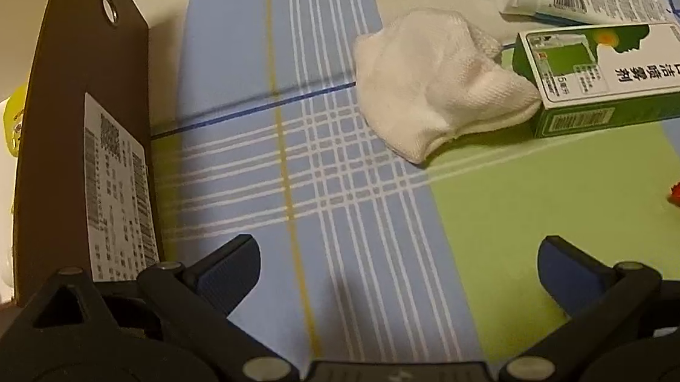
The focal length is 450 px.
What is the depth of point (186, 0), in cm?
30.9
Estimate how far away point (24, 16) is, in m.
0.230
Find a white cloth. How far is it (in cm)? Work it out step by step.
Position in the image: (433, 84)
Opposite edges: (413, 11), (462, 134)
Apparent size = sqrt((462 - 413)^2 + (134 - 11)^2) = 132 px
Real size: about 6.8 cm
Depth = focal length * real size / apparent size = 450 * 6.8 / 132 = 23.2 cm
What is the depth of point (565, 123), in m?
0.224
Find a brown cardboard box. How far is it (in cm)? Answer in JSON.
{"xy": [30, 19], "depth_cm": 23.4}
